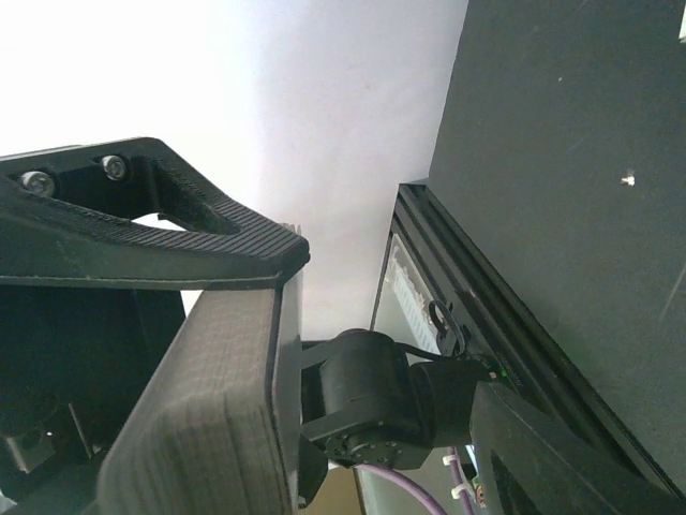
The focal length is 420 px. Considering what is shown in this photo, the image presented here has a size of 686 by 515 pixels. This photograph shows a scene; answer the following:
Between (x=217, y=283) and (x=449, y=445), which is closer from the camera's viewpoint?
(x=217, y=283)

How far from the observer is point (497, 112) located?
33.9 cm

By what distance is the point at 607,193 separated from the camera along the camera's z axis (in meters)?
0.232

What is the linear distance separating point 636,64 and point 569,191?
7.5cm

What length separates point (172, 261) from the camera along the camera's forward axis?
0.083m

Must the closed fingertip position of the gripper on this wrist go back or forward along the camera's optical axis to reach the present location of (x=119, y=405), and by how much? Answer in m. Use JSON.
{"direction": "forward", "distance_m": 0.037}

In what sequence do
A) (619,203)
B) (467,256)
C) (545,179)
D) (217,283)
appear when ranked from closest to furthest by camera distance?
1. (217,283)
2. (619,203)
3. (545,179)
4. (467,256)

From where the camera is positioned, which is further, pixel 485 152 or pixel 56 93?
pixel 56 93

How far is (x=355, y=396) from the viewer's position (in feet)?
0.885

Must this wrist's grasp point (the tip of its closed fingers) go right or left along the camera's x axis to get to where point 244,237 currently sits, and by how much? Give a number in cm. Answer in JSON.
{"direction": "left", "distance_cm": 2.3}

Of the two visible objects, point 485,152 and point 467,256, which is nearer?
point 485,152

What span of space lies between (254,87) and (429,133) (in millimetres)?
220

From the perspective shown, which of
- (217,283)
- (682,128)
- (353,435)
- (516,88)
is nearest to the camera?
(217,283)

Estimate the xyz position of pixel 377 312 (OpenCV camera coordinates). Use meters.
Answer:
(0.061, 0.084, 0.655)

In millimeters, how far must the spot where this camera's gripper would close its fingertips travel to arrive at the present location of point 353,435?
184

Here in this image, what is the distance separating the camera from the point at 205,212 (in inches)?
4.16

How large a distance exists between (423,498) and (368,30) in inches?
17.50

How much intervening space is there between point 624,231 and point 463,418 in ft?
0.515

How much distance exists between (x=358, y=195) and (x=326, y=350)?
309 mm

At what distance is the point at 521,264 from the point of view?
308 mm

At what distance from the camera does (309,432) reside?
0.265 metres

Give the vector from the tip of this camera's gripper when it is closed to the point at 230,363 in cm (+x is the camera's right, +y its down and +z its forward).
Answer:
(-1.8, -1.8, -3.6)

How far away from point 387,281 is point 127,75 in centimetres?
40.9

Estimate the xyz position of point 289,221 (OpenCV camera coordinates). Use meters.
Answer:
(-0.067, -0.051, 0.580)

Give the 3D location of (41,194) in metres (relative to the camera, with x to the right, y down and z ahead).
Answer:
(-0.069, -0.015, 0.096)

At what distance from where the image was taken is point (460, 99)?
0.401 metres

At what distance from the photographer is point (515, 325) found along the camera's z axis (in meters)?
0.316
